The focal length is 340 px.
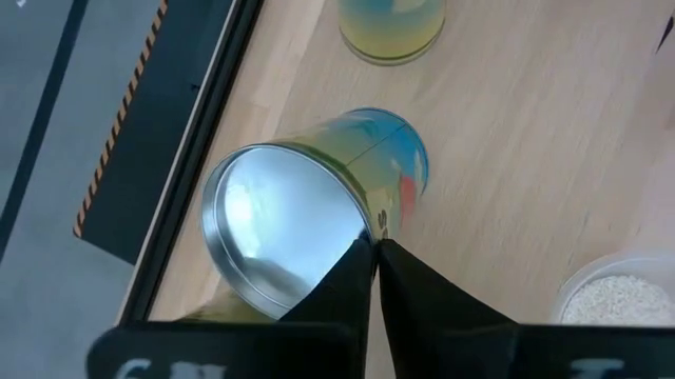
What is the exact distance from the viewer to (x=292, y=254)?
0.130 meters

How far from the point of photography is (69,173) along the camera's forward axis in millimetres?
1417

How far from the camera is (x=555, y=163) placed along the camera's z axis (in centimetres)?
19.9

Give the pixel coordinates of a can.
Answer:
[317, 205]

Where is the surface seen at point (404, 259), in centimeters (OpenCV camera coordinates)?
(1.7, 1.8, 8.9)

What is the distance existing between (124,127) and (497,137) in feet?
5.022

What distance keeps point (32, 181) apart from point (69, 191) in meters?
0.190

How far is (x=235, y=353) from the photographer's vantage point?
3.6cm

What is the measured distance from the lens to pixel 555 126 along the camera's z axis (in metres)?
0.200

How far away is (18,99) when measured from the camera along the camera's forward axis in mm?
1467

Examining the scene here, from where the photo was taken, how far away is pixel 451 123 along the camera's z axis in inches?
8.24

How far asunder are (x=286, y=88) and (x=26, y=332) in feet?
5.832

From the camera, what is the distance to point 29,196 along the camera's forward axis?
56.94 inches

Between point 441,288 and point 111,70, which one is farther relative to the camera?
point 111,70

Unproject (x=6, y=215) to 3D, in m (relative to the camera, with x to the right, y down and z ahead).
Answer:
(-1.441, 0.098, 1.460)

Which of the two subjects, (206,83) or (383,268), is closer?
(383,268)

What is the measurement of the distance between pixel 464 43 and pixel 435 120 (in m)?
0.051

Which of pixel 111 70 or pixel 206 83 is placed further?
pixel 111 70
